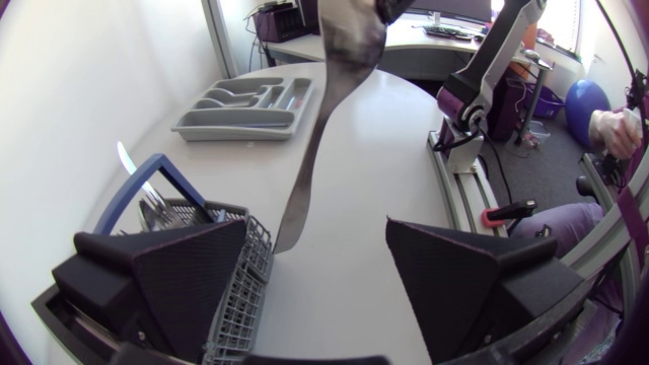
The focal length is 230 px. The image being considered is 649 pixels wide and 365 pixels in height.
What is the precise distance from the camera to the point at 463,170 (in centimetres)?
33.2

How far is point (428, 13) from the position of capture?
147.1cm

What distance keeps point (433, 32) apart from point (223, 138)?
138.0 cm

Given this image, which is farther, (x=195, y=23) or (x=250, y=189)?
(x=195, y=23)

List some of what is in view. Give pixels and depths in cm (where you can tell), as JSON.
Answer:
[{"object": "grey organizer", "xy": [243, 112], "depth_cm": 55.9}, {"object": "spoon", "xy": [308, 152]}]

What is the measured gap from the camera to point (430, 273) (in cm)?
6.3

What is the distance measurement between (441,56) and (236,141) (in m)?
2.151

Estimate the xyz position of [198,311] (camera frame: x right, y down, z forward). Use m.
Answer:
(-0.039, 0.049, 0.058)

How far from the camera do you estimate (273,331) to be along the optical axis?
0.786ft

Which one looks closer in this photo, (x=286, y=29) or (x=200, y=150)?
(x=200, y=150)

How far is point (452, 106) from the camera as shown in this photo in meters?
0.296

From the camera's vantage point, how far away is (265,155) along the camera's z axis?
0.486 meters

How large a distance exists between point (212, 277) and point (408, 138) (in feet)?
1.564

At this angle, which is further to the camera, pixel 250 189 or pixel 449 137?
pixel 250 189

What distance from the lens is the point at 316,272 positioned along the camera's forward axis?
0.971 ft

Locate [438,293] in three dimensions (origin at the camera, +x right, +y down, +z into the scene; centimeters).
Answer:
(3.8, 4.0, 5.6)

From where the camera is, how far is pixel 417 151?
0.439m

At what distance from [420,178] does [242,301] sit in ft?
1.134
